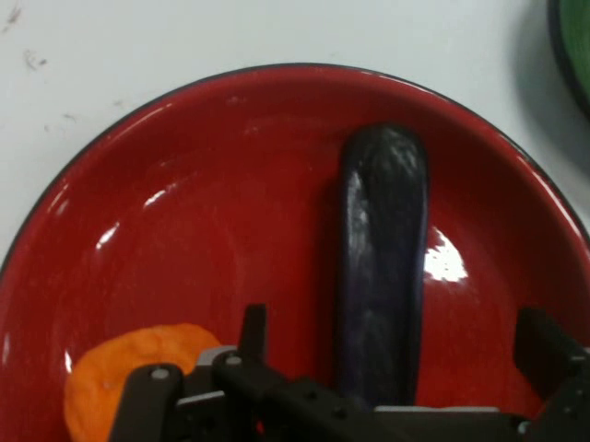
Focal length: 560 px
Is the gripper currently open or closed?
It is open.
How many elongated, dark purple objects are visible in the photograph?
There is one elongated, dark purple object visible.
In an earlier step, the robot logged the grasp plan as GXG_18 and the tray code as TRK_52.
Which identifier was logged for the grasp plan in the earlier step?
The grasp plan was logged as GXG_18.
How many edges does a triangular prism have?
Nine edges.
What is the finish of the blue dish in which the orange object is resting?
The dish is red, not blue; its finish is glossy.
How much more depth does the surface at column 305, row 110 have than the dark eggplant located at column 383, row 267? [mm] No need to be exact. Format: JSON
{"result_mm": 49}
